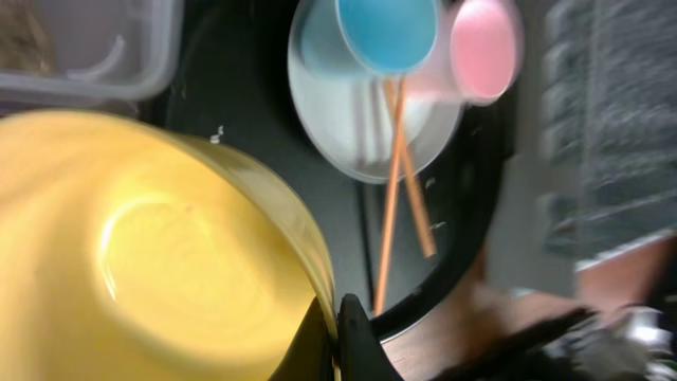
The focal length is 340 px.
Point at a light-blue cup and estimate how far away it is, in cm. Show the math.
Pixel: (367, 37)
Endpoints: (300, 38), (435, 38)
Apparent span = 435 - 300 = 135 px
Real span ≈ 9.5 cm
Depth = focal length * real span / apparent span = 340 * 9.5 / 135 = 23.9 cm
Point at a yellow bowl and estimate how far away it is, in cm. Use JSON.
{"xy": [165, 265], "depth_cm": 13.5}
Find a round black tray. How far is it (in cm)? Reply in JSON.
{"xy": [226, 93], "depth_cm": 25.3}
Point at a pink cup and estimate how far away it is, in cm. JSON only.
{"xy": [467, 73], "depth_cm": 25.8}
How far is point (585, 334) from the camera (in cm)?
52.0
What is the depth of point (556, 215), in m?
0.357
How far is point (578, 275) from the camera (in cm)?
34.6
